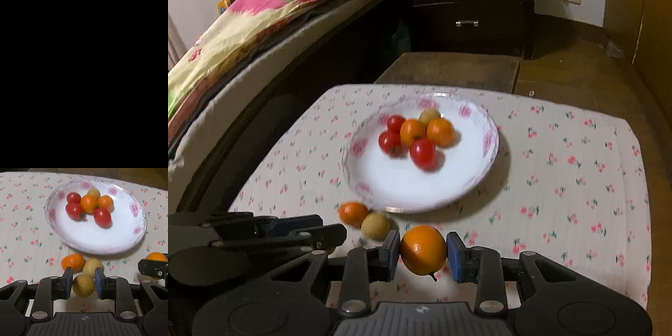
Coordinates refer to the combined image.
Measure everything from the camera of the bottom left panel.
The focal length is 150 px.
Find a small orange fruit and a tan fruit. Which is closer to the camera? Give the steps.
Small orange fruit: at (73, 262), depth: about 20.7 cm
Tan fruit: at (83, 285), depth: about 14.6 cm
Compare the depths: 14.6 < 20.7
Closer: tan fruit
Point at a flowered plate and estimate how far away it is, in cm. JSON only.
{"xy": [125, 239], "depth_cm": 26.0}
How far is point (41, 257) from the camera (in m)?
0.23
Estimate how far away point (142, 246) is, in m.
0.27
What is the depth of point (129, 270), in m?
0.24
